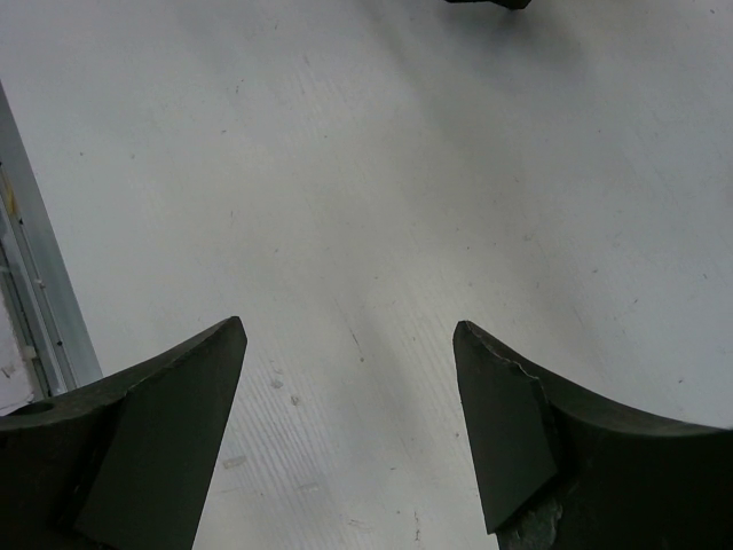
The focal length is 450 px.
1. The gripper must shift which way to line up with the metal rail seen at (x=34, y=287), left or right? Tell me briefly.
Going by the photo, left.
